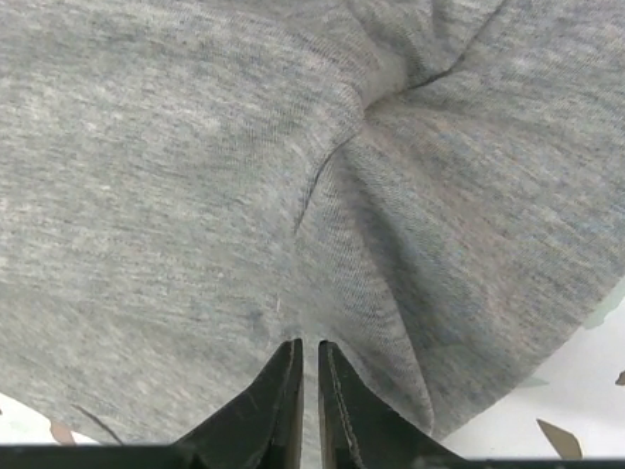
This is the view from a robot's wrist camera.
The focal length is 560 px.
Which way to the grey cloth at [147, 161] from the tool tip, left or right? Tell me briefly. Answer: Compared with the jaws, the grey cloth at [147, 161] is off to the left.
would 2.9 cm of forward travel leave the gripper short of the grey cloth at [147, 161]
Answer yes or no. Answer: yes
